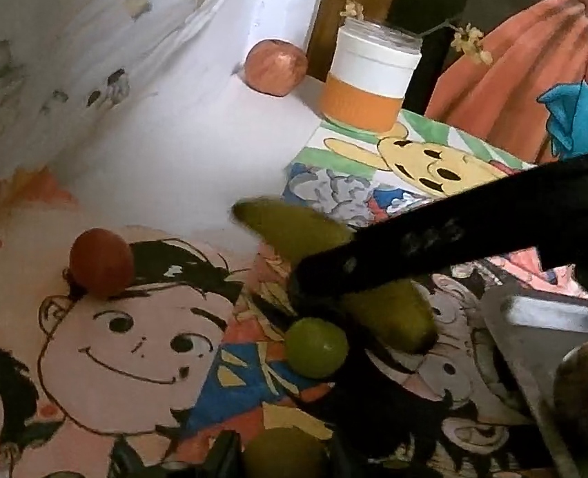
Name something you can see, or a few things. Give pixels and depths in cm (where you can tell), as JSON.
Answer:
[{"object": "round green fruit", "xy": [283, 467], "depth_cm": 13.6}, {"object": "cartoon-printed counter", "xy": [142, 340], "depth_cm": 20.3}, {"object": "metal tray", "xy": [528, 354]}, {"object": "red fruit", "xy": [102, 272], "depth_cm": 20.8}]

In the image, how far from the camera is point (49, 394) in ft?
0.55

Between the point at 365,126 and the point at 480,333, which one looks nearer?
the point at 480,333

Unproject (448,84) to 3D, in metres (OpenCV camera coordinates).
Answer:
(0.242, -0.251, 0.766)

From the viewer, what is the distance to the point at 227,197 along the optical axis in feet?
1.06

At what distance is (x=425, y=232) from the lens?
0.15 meters

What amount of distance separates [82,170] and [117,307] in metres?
0.13

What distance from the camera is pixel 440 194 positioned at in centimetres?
42.9

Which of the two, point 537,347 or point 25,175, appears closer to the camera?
point 25,175

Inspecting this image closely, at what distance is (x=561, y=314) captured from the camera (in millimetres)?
300

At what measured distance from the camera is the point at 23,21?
16.8 centimetres

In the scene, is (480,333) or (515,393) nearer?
(515,393)

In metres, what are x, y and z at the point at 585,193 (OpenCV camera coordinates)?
(0.077, -0.014, 0.120)

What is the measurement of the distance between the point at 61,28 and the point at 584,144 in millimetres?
796

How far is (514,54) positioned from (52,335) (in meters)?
0.76

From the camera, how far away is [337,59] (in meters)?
0.48

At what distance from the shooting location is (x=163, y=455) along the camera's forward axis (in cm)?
15.8

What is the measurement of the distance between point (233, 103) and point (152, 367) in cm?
33.7
